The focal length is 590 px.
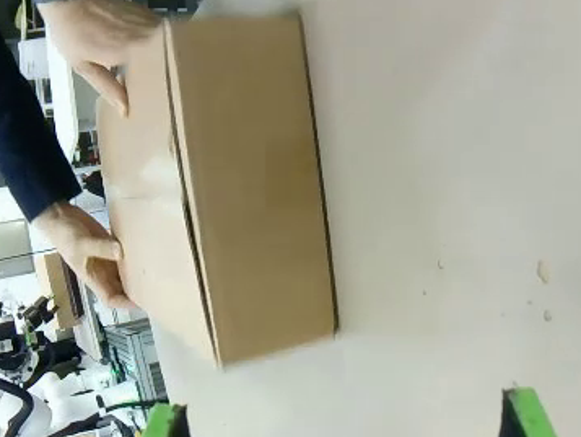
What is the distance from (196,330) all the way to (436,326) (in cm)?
18.4

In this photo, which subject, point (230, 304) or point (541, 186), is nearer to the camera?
point (541, 186)

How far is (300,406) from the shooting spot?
21.89 inches

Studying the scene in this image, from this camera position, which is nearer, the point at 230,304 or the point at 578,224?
the point at 578,224

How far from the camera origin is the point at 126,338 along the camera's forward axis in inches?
91.86

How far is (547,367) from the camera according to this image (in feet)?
0.903

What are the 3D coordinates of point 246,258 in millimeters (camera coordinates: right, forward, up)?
(-31, 418, -28)

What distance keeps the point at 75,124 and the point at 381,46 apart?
1542 mm

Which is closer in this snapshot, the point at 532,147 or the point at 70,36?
the point at 532,147

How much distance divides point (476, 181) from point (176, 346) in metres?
0.759

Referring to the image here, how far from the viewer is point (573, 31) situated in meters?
0.230

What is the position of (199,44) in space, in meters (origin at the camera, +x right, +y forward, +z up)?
(-0.065, 0.401, 0.122)

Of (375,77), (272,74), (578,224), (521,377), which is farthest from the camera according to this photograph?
(272,74)

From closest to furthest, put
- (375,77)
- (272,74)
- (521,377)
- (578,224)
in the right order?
(578,224)
(521,377)
(375,77)
(272,74)

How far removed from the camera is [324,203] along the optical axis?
44.6cm

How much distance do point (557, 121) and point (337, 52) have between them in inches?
7.38

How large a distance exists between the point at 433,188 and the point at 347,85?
0.104 m

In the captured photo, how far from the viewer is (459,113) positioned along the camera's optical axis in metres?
0.304

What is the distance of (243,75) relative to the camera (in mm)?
415

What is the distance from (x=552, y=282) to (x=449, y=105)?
0.362 ft

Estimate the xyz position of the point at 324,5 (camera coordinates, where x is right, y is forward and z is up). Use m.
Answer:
(0.023, 0.400, 0.151)

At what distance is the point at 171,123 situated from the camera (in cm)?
40.0

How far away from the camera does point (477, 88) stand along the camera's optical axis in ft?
0.950
